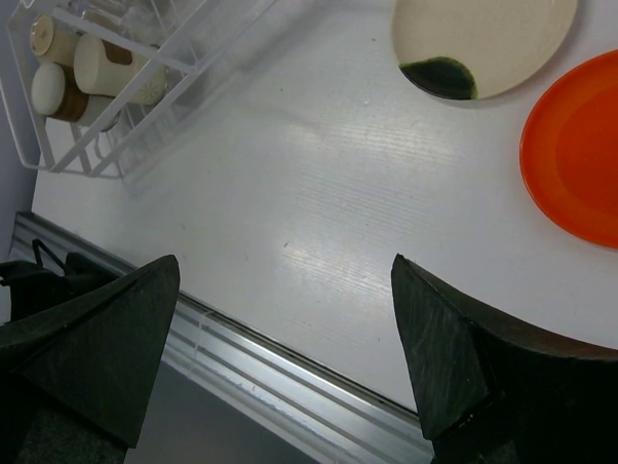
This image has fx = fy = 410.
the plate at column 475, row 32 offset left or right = Right 166 mm.
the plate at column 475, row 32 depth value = 365 mm.
